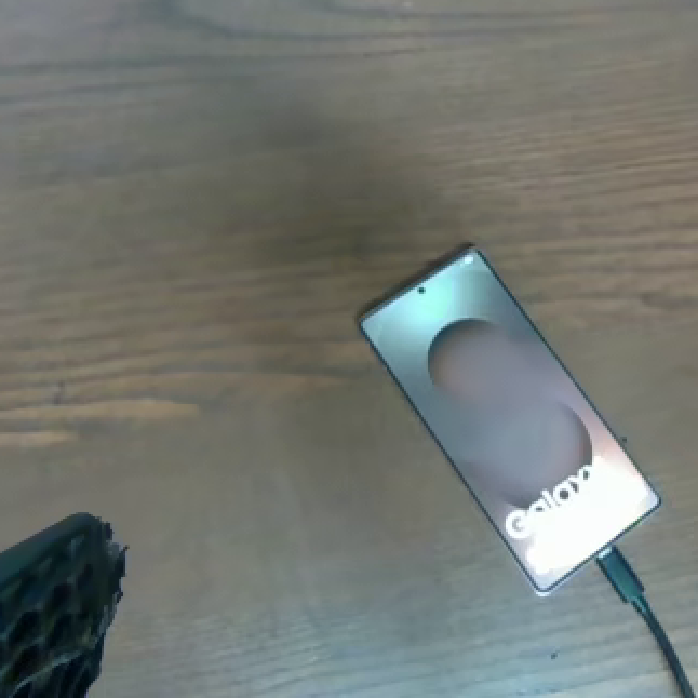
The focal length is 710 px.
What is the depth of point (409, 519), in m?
0.34
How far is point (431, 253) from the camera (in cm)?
38.6
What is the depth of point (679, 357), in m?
0.38
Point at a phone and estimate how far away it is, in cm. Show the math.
Pixel: (552, 478)
Edge pixels: (409, 283), (602, 549)
Apparent size = √((602 − 409)² + (549 − 283)²) = 329 px
Real size ≈ 16.3 cm
Distance from the camera = focal length × real size / apparent size = 710 × 16.3 / 329 = 35.2 cm
